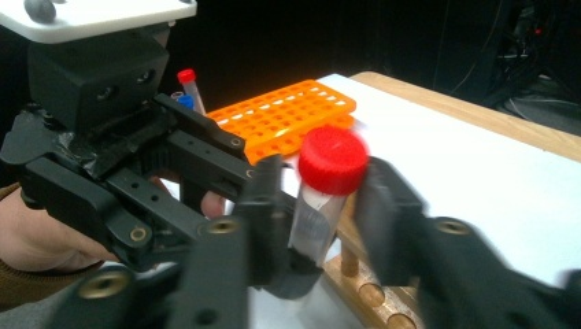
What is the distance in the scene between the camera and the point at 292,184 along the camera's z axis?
0.368m

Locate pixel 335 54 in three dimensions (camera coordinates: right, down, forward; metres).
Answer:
(0.225, -0.549, 1.484)

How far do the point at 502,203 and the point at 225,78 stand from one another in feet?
3.306

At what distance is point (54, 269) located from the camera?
18.6cm

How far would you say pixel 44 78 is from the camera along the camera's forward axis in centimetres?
11.4

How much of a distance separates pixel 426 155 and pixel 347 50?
1.287m

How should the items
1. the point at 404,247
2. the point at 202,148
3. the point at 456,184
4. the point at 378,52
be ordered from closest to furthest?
the point at 404,247 → the point at 202,148 → the point at 456,184 → the point at 378,52

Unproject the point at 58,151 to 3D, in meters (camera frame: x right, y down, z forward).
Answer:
(-0.094, -0.005, 0.120)

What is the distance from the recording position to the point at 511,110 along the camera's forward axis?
160.5cm

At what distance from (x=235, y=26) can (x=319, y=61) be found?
503 mm

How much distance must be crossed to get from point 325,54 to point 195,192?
4.607 feet

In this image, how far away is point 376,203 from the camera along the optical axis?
0.256 ft

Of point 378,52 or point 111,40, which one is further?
point 378,52

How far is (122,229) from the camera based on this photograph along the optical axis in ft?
0.362

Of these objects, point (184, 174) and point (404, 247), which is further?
point (184, 174)

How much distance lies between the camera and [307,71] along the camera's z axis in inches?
55.42

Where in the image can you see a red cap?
(333, 159)

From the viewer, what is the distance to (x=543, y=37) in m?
1.638
